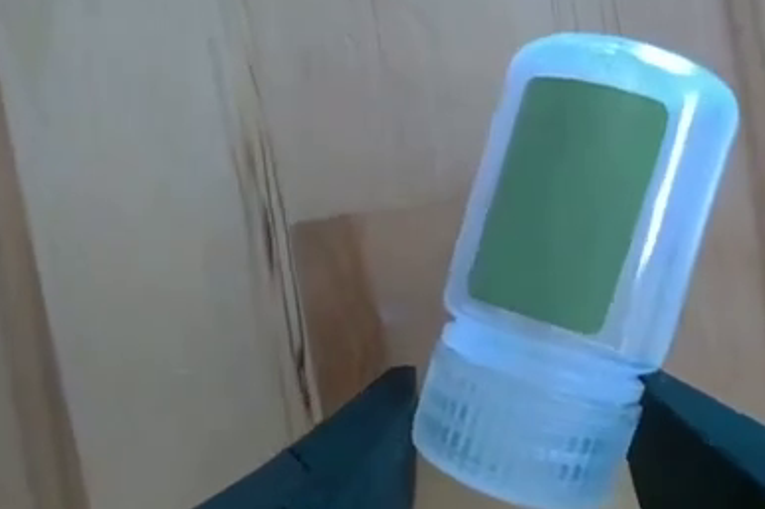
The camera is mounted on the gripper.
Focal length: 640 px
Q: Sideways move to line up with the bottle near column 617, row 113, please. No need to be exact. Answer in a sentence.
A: Centering the tool tip on the bottle near column 617, row 113 calls for a sideways translation of 8 mm to the right.
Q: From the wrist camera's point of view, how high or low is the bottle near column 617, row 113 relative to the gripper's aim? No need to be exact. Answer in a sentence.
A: Looking through the wrist camera, the vertical separation between the gripper's forward line and the bottle near column 617, row 113 is 47 mm up.
